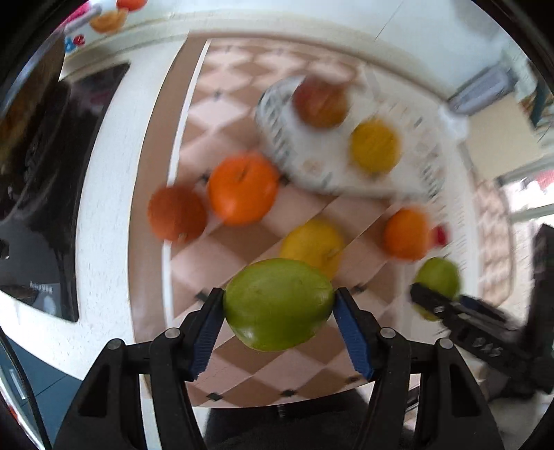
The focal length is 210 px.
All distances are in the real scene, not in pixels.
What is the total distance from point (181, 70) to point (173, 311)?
0.330m

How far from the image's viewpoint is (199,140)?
8.55 inches

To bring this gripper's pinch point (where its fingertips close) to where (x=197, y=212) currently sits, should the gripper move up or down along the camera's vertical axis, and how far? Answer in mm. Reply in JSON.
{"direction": "up", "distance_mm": 54}

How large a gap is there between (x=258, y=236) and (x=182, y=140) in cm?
14.5

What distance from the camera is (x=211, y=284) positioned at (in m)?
0.204

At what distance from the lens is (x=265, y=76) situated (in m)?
0.240

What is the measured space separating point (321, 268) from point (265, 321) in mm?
84

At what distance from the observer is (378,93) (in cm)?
27.2

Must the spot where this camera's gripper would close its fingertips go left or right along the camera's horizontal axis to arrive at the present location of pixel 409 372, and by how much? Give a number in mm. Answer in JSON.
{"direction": "right", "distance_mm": 44}

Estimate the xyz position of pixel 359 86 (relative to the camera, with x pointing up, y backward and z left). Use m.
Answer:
(0.240, -0.266, -0.131)

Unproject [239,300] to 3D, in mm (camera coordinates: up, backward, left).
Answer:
(-34, -103, 20)

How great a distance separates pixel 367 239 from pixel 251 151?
0.552ft

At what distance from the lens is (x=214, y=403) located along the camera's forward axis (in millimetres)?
186

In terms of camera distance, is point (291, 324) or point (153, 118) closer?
point (291, 324)

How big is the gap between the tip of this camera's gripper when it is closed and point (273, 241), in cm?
9.3

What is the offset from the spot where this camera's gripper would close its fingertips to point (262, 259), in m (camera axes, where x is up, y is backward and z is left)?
(0.010, -0.084, 0.016)

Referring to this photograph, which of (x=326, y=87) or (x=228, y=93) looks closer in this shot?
(x=326, y=87)

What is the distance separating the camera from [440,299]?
123mm

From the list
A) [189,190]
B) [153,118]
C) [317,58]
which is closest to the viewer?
[189,190]

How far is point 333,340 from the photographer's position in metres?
0.217

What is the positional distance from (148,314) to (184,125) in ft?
0.733

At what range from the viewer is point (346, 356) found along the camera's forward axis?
0.218 meters

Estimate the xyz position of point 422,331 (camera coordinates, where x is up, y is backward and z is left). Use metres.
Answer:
(-0.145, -0.239, -0.215)

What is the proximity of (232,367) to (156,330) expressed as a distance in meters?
0.093

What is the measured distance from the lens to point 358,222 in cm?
23.7

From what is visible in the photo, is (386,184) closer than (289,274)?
No

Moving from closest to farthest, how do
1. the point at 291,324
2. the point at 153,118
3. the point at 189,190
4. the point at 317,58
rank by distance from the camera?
1. the point at 291,324
2. the point at 189,190
3. the point at 153,118
4. the point at 317,58
